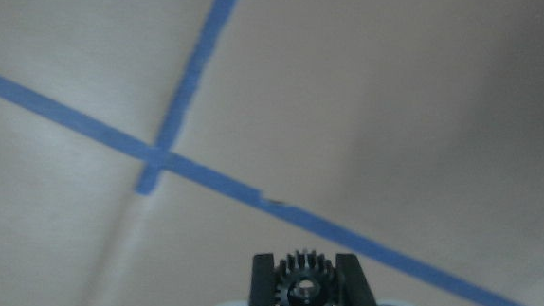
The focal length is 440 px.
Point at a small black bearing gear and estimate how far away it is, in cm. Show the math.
Pixel: (306, 284)
Edge pixels: (277, 285), (335, 285)
Apparent size = 335 - 277 = 58 px
Actual size ≈ 1.8 cm
Distance = focal length × actual size / apparent size = 440 × 1.8 / 58 = 13.7 cm
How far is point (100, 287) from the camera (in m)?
0.23
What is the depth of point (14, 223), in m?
0.23
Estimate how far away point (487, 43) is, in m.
0.21
